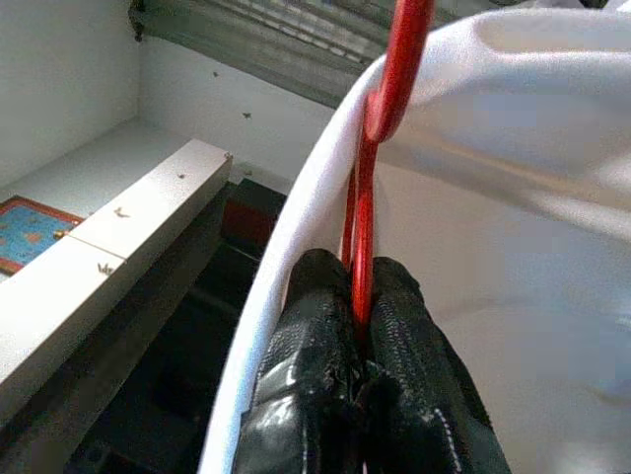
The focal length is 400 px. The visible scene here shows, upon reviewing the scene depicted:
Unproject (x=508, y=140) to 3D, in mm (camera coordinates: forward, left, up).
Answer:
(107, -52, 25)

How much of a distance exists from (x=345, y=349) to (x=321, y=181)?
3.8cm

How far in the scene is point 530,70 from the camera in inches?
3.91

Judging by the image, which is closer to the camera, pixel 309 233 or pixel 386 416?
pixel 386 416

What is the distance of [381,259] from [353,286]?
13 mm

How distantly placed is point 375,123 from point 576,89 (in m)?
0.061

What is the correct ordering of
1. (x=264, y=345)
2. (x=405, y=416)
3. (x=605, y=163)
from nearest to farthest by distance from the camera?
1. (x=405, y=416)
2. (x=264, y=345)
3. (x=605, y=163)

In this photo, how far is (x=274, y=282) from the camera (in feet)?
0.268

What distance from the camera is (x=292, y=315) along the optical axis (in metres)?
0.069

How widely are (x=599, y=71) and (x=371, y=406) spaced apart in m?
0.093

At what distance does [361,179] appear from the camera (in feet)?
0.287

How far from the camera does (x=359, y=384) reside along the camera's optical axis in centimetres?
6.1

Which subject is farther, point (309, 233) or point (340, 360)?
point (309, 233)

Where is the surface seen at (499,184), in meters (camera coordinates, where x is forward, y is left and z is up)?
(0.123, -0.057, 0.015)

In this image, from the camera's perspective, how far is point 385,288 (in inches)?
2.98

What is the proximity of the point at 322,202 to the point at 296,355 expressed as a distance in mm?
37

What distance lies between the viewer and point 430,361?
0.200ft

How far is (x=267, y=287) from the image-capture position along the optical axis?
8.1 centimetres

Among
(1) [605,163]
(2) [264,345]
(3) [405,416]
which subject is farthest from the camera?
(1) [605,163]

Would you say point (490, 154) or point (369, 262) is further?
point (490, 154)

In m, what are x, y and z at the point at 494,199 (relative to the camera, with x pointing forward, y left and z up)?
(0.129, -0.058, 0.011)

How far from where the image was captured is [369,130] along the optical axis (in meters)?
0.074
